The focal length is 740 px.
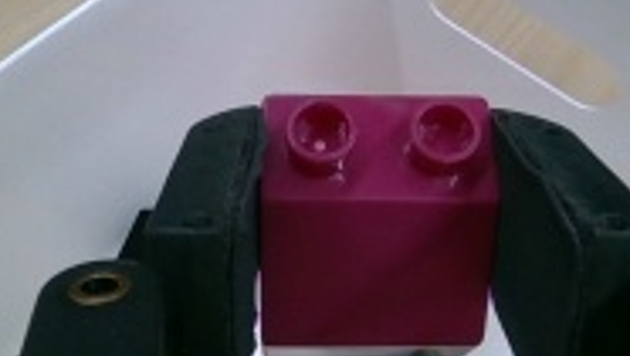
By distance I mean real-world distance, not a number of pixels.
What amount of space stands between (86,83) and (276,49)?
0.106 metres

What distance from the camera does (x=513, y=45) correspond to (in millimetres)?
419

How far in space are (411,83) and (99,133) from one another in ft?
0.496

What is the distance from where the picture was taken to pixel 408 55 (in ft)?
1.071

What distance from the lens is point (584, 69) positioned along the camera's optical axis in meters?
0.417

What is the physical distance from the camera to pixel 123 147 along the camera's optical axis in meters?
0.263

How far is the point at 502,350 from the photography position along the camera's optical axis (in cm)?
32.1

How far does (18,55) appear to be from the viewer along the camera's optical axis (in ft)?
0.624

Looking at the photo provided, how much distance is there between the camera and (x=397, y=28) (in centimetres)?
31.8

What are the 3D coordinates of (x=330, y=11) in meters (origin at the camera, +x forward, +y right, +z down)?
(0.309, 0.006, -0.071)

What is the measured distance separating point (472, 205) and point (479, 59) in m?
0.222

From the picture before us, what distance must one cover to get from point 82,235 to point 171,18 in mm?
92

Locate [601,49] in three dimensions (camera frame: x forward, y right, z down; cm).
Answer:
(26.3, 10.3, -4.7)

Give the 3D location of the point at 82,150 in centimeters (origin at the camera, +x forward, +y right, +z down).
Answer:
(24.1, -7.6, -0.9)

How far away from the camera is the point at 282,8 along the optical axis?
0.292 m

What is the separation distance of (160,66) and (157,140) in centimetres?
4.0

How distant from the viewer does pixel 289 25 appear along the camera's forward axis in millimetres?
305

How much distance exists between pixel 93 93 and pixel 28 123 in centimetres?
2.5
